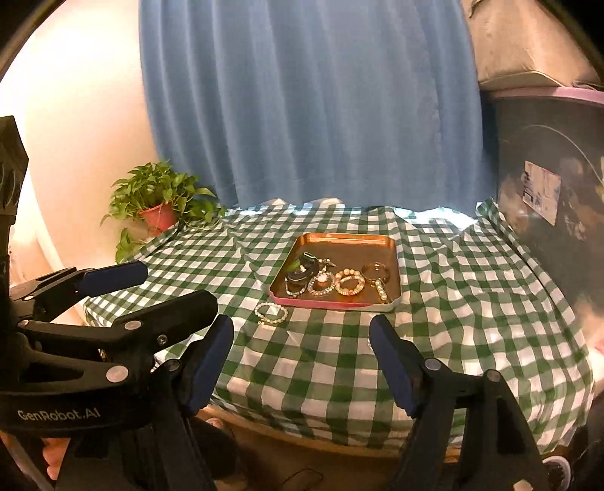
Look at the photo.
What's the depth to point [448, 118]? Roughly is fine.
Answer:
48 cm
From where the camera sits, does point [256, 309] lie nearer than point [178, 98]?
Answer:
yes
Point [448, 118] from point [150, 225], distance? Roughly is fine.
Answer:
106 cm
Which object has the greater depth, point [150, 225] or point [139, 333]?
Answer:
point [150, 225]
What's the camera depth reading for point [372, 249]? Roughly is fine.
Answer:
55 cm
